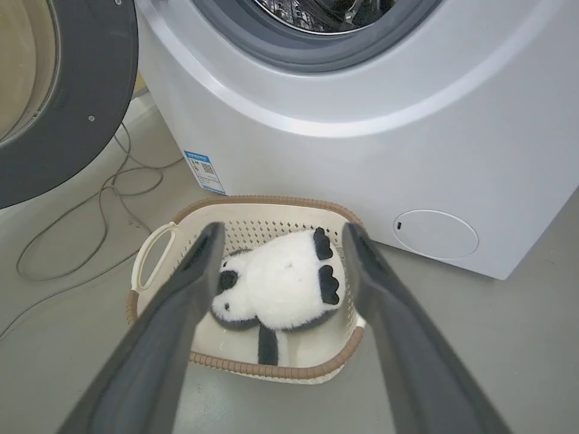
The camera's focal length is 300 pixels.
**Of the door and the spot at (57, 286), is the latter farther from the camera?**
yep

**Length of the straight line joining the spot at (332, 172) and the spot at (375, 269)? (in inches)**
around 14.5 inches

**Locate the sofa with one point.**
not in this picture

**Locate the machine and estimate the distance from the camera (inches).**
(375, 120), 14.2 inches

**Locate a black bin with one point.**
no black bin in this image

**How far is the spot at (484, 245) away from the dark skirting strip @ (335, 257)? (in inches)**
not in the image

